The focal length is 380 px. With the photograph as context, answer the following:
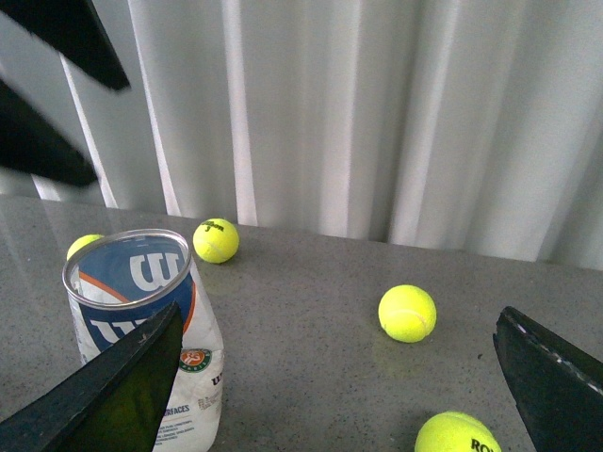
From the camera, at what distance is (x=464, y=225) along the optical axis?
0.646m

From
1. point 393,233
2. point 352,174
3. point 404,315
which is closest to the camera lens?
point 404,315

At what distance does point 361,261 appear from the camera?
608 millimetres

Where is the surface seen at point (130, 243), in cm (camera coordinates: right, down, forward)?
(-10.5, 0.8, 22.9)

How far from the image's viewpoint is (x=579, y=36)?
45.6 centimetres

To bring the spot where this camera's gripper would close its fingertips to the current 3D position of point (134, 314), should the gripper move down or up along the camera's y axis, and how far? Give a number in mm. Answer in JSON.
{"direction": "down", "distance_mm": 20}

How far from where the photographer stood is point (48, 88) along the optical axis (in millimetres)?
625

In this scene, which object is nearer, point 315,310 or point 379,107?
point 315,310

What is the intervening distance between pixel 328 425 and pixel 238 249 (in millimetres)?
338

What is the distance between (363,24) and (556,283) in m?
0.471

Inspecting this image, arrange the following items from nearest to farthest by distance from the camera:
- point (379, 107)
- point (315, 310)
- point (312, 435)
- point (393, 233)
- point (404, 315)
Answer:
point (312, 435), point (404, 315), point (315, 310), point (379, 107), point (393, 233)

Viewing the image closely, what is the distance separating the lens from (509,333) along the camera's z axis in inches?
3.66

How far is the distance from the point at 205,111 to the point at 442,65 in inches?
14.60

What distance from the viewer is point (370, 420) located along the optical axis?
37.1cm

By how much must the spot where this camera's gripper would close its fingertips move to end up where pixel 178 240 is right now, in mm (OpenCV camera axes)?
(-83, -16, 127)

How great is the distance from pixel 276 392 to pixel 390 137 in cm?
40.3

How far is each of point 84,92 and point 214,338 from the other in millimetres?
542

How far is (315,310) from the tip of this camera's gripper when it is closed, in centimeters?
41.3

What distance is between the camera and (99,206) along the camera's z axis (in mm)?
750

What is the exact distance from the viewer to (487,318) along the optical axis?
0.497 m

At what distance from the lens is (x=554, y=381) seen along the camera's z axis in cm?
7.8

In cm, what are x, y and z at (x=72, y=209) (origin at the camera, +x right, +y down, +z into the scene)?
(-45.5, -4.2, 73.6)

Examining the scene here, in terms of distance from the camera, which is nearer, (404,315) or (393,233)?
(404,315)

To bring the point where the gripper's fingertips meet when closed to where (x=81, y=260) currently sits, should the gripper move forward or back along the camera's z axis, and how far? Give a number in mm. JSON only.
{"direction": "forward", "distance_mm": 107}

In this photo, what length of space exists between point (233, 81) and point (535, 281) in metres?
0.545

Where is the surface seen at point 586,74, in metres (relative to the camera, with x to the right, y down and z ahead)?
(0.360, -0.197, 0.470)

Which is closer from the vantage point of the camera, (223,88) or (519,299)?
(519,299)
